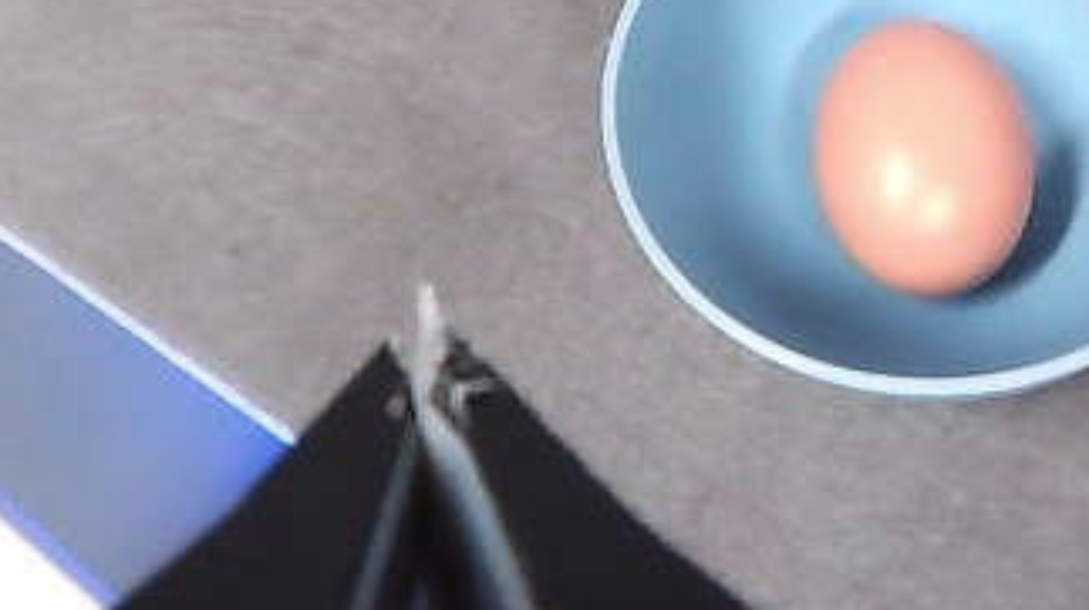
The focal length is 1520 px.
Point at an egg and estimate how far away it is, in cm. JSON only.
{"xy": [922, 129], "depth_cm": 30.3}
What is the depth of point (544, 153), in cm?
37.0
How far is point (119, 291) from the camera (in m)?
0.39
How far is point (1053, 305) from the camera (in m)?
0.30
